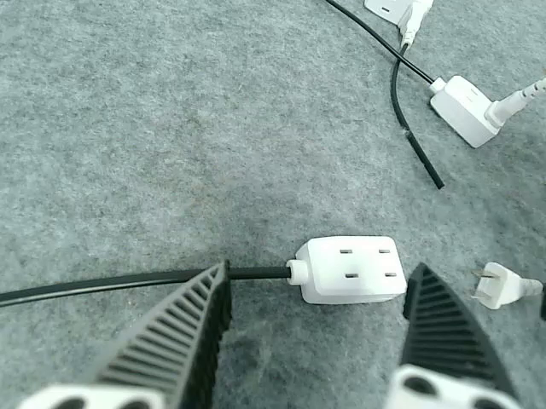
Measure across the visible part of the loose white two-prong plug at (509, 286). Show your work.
Real size ≈ 2.0 cm
Edge pixels: (501, 306), (515, 273)
Size in pixels = √((515 − 501)² + (306 − 273)²) = 36 px
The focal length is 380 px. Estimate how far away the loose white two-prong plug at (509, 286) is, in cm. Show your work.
Depth = focal length × real size / size in pixels = 380 × 2.0 / 36 = 21.1 cm
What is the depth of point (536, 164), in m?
0.293
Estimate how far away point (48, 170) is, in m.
0.176
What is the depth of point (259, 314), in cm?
17.5
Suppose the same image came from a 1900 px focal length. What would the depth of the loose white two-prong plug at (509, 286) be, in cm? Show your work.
Depth = focal length × real size / size in pixels = 1900 × 2.0 / 36 = 105.6 cm
